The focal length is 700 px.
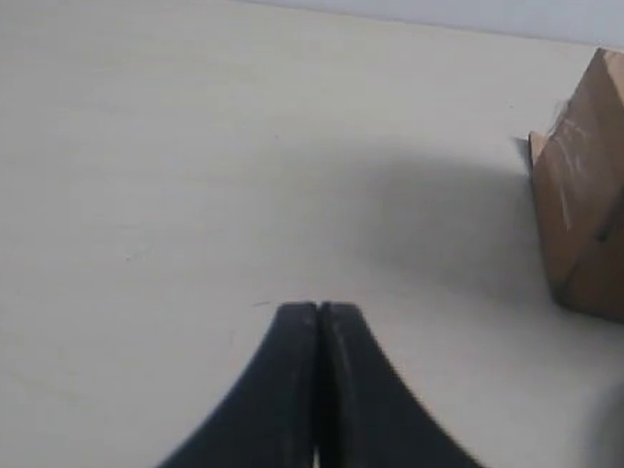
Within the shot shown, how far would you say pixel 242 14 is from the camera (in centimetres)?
63.3

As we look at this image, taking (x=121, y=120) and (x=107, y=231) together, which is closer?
(x=107, y=231)

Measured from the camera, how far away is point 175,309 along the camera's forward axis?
13.99 inches

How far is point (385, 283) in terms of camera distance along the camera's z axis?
39.4 centimetres

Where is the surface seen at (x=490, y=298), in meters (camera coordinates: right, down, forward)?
(0.100, 0.036, 0.399)

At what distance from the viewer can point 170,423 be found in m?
0.31

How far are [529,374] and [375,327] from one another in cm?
8.0

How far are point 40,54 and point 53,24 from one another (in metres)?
0.05

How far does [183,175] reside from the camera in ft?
1.44

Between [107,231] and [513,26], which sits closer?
[107,231]

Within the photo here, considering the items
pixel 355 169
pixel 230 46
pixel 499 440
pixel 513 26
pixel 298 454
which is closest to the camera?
pixel 298 454

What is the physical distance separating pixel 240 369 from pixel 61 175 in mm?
172

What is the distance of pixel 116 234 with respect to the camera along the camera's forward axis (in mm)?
389

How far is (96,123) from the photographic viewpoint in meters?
0.47

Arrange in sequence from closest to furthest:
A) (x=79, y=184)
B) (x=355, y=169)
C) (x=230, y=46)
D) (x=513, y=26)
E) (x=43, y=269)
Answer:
(x=43, y=269) < (x=79, y=184) < (x=355, y=169) < (x=230, y=46) < (x=513, y=26)

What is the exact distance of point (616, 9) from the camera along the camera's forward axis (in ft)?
2.29

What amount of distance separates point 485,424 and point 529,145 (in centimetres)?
26.8

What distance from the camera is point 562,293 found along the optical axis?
0.40m

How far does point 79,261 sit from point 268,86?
9.08 inches

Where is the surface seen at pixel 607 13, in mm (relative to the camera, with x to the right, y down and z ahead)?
(302, -225, 701)

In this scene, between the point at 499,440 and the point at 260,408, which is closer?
the point at 260,408

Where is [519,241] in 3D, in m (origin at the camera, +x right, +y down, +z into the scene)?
(0.130, 0.004, 0.442)

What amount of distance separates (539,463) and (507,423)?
0.070 ft
